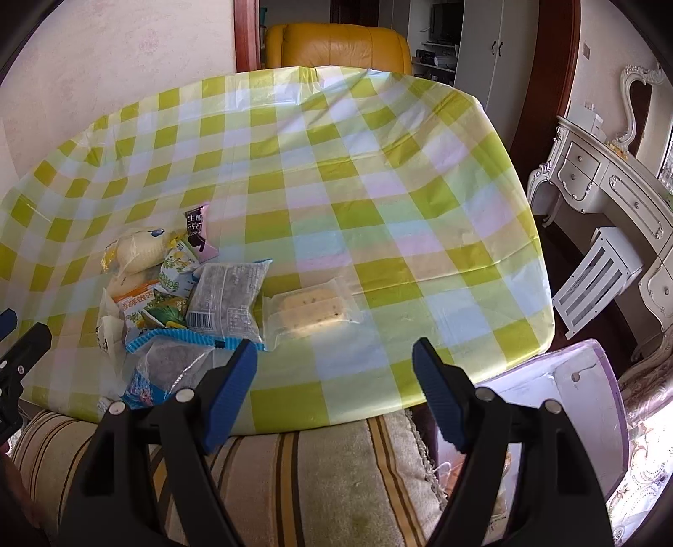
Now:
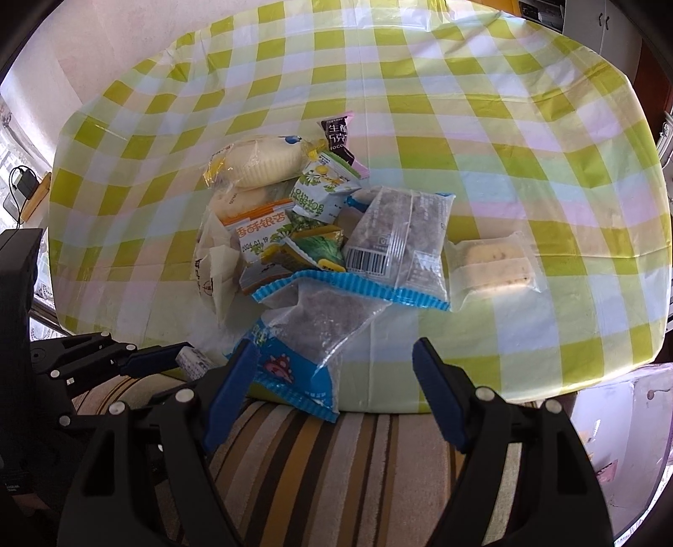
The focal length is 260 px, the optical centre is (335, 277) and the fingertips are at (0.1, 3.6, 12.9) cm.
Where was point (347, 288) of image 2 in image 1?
[185, 339]
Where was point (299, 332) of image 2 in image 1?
[156, 371]
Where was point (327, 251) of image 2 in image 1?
[171, 315]
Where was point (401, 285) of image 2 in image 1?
[227, 335]
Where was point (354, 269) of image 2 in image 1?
[192, 326]
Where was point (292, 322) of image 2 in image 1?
[150, 365]
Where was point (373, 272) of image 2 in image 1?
[204, 327]
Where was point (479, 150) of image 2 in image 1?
[317, 213]
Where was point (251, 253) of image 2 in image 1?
[130, 321]
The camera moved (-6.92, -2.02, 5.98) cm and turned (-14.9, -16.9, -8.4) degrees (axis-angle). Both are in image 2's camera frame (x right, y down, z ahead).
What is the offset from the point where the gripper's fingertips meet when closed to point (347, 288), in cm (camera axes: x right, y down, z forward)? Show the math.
Match in image 1: (185, 339)
Lens distortion: too large to triangulate
Depth by eye ≈ 14.1 cm
Right of the camera = (x - centre x) * depth / focal length = (347 - 335) * 14.1 / 260 = 0.7 cm
Down from the camera = (y - centre y) * depth / focal length = (288 - 277) * 14.1 / 260 = 0.6 cm
From the fingertips = (right, down, depth) - fingertips = (0.7, 0.6, 14.1) - (0.1, 3.6, 12.9) = (0.6, -3.0, 1.2) cm
If I closed now, would that point be between the fingertips? no
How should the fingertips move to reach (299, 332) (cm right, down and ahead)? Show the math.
Match in image 1: (156, 371)
Lens distortion: too large to triangulate
Depth by eye ≈ 12.8 cm
Right of the camera = (x - centre x) * depth / focal length = (299 - 335) * 12.8 / 260 = -1.8 cm
Down from the camera = (y - centre y) * depth / focal length = (332 - 277) * 12.8 / 260 = 2.7 cm
From the fingertips = (right, down, depth) - fingertips = (-1.8, 2.7, 12.8) - (0.1, 3.6, 12.9) = (-1.9, -0.9, -0.1) cm
If I closed now, would that point be between the fingertips? yes
